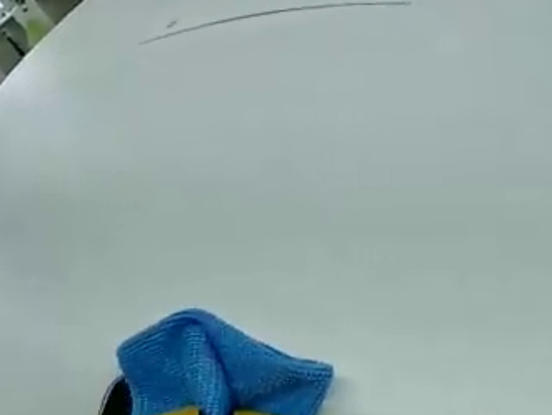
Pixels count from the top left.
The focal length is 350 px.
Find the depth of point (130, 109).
The depth of point (130, 109) is 11.5 inches.

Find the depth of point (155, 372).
The depth of point (155, 372) is 4.5 inches.

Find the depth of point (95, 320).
The depth of point (95, 320) is 6.7 inches.

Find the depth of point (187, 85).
The depth of point (187, 85) is 11.4 inches.

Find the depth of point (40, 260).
The depth of point (40, 260) is 8.3 inches.

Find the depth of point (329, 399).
The depth of point (329, 399) is 5.0 inches.

